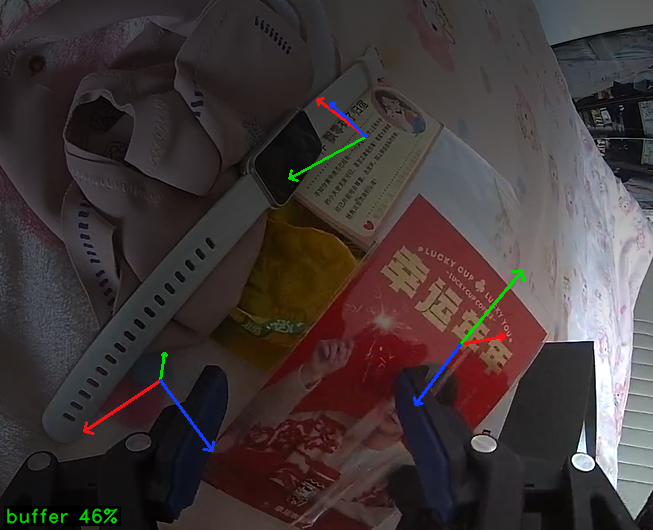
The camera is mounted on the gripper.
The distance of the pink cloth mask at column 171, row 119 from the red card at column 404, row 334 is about ten centimetres.
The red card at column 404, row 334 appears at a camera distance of twelve centimetres.
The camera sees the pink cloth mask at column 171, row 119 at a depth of nine centimetres.
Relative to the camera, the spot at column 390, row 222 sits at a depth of fifteen centimetres.
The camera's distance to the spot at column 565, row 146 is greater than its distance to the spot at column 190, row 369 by fifty-one centimetres.
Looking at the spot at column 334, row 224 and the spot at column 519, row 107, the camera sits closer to the spot at column 334, row 224.
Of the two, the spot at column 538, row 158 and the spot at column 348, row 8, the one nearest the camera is the spot at column 348, row 8.
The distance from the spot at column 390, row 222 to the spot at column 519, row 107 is thirty-five centimetres.
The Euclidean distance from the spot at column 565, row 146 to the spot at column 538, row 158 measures thirty-six centimetres.
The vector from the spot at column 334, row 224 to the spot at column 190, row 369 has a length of eight centimetres.
